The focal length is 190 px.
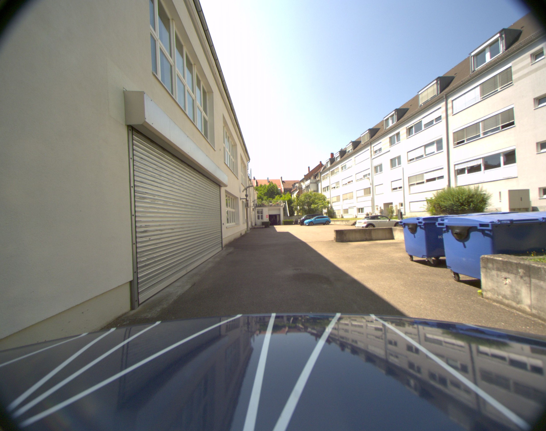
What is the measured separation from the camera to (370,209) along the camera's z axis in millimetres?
31231

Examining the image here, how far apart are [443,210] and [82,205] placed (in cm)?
1955

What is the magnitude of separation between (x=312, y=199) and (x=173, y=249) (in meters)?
41.7

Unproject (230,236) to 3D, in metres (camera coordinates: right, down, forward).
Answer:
(-2.64, 1.11, 11.58)

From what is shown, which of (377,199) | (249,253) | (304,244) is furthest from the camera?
(377,199)

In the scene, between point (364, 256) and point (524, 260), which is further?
point (364, 256)

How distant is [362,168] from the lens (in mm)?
32653

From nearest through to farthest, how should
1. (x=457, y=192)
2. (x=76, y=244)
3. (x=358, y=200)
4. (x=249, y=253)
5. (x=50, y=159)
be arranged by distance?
(x=50, y=159) → (x=76, y=244) → (x=249, y=253) → (x=457, y=192) → (x=358, y=200)

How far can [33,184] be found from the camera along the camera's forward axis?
2.02 metres

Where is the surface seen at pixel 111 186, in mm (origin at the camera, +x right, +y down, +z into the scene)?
(-2533, -490, 2988)

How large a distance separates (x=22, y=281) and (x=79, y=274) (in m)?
0.55

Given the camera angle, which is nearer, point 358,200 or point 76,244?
point 76,244

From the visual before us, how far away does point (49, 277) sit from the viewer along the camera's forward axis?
2124 mm

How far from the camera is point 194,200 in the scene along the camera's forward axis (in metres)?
6.19

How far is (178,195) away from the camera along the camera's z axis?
5.24 meters

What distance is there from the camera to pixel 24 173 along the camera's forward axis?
1951mm

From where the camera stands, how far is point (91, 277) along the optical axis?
2609 mm

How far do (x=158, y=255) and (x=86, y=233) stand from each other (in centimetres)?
169

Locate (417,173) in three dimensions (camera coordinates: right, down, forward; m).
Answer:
(16.63, -5.12, 22.22)

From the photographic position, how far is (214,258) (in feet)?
26.8

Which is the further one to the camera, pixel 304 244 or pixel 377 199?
pixel 377 199

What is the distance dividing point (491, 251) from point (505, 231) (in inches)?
15.2

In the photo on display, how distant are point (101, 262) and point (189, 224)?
303 cm
